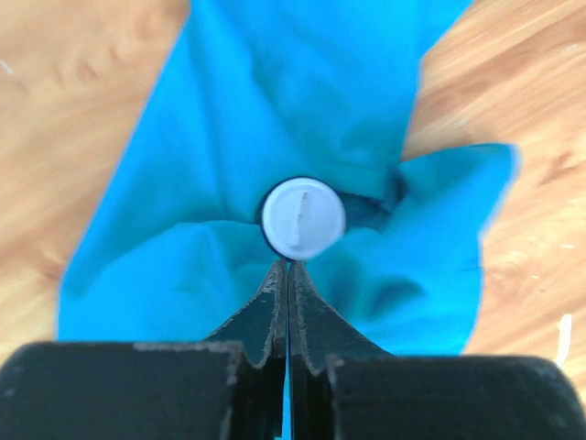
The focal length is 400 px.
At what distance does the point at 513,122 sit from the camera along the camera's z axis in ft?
0.701

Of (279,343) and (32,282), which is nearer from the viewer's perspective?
(279,343)

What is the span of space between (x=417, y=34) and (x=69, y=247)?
21.7 centimetres

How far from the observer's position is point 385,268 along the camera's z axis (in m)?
0.199

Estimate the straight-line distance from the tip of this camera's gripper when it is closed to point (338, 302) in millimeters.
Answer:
67

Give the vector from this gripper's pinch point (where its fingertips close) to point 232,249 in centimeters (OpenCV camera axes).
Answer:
(-3.1, -0.3, 6.0)

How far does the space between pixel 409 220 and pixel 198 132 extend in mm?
118

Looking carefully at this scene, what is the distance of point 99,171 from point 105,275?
0.056 m

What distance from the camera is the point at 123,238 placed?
0.697 ft

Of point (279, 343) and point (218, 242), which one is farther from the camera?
point (218, 242)

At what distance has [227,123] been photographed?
0.204 metres

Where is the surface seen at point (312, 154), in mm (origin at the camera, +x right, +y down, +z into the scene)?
(10, -34, 208)

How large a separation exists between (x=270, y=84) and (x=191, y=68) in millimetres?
41

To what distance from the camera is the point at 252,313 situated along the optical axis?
0.095 meters

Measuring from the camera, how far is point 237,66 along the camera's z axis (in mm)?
200

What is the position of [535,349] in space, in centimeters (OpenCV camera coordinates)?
(14.1, 7.5, 22.7)

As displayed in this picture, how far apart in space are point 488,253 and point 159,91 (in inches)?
7.83

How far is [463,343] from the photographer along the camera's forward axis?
0.216 m

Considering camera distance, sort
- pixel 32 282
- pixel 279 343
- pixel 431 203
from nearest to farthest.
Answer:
pixel 279 343 → pixel 431 203 → pixel 32 282

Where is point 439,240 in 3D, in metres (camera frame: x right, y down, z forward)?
(0.073, 0.010, 0.197)

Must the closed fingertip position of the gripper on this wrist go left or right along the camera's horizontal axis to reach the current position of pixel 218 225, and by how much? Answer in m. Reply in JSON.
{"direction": "left", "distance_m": 0.037}

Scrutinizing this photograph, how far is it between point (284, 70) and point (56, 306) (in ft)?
0.594

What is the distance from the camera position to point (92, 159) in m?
0.214

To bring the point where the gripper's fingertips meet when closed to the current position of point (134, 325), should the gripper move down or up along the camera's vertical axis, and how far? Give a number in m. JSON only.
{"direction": "down", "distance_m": 0.039}

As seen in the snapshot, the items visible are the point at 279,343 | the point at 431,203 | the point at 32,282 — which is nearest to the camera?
the point at 279,343

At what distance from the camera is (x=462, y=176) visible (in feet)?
0.637
